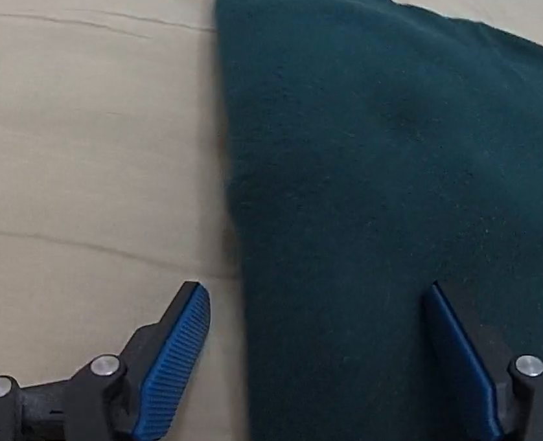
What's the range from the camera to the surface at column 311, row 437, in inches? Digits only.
3.5
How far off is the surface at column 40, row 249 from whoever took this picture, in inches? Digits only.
4.5
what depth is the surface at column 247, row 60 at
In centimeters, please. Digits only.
14.4
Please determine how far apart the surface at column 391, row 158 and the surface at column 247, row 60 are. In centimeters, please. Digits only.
6.7
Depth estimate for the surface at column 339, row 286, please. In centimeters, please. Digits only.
10.4
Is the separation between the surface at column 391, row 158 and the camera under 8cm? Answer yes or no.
No.
